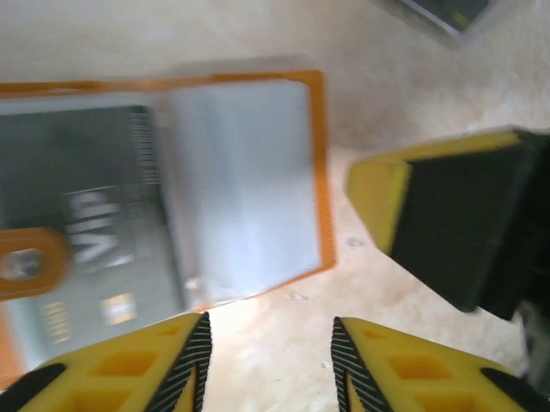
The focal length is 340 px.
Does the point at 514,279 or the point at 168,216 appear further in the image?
the point at 168,216

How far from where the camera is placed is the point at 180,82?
14.4cm

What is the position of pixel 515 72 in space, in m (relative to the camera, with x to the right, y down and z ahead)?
(0.220, -0.122, 0.299)

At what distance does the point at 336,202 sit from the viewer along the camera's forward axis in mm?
201

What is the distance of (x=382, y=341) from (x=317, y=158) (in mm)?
113

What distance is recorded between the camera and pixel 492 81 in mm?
281

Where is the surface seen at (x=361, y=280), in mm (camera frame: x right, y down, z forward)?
(60, 46, 219)

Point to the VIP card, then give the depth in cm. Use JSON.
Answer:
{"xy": [86, 215], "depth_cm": 12.1}

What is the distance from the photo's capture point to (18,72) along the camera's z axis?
0.115 metres

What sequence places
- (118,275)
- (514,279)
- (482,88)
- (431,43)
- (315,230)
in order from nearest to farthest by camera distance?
(514,279)
(118,275)
(315,230)
(431,43)
(482,88)

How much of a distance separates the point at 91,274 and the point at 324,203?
0.115 metres

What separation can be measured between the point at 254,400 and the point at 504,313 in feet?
0.433

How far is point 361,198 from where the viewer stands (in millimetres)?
139

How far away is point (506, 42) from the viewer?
0.286 meters

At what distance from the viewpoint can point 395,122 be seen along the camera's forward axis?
221 millimetres

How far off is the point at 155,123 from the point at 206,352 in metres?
0.087

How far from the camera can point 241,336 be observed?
0.573 ft

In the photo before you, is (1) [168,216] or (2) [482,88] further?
(2) [482,88]
